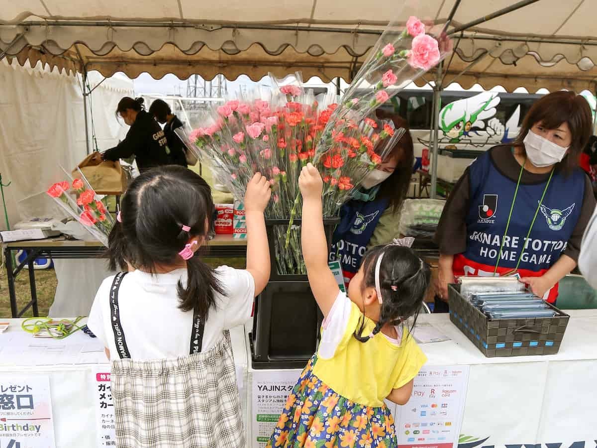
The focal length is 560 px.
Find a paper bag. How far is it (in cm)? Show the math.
Pixel: (102, 174)
Endpoints: (80, 162), (126, 188)
Size in pixels = √((126 - 80)² + (188 - 162)²) = 53 px
Physical size ≈ 28.9 cm
Depth = focal length × physical size / size in pixels = 560 × 28.9 / 53 = 305.4 cm
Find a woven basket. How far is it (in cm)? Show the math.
Pixel: (507, 329)
Endpoints: (449, 316), (560, 341)
Size in pixels = √((560 - 449)² + (341 - 316)²) = 114 px
Physical size ≈ 31.0 cm
Depth = focal length × physical size / size in pixels = 560 × 31.0 / 114 = 152.3 cm
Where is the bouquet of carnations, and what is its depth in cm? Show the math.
Pixel: (314, 134)
Endpoints: (229, 188), (448, 41)
Size in pixels = √((448 - 229)² + (188 - 41)²) = 264 px
Physical size ≈ 64.6 cm
Depth = focal length × physical size / size in pixels = 560 × 64.6 / 264 = 137.0 cm
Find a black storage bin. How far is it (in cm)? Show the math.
Pixel: (286, 314)
Endpoints: (278, 368), (298, 220)
Size in pixels = √((298 - 278)² + (368 - 220)²) = 149 px
Physical size ≈ 39.5 cm
Depth = focal length × physical size / size in pixels = 560 × 39.5 / 149 = 148.5 cm
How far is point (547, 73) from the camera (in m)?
4.455
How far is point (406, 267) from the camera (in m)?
1.247
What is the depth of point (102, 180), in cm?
311.4
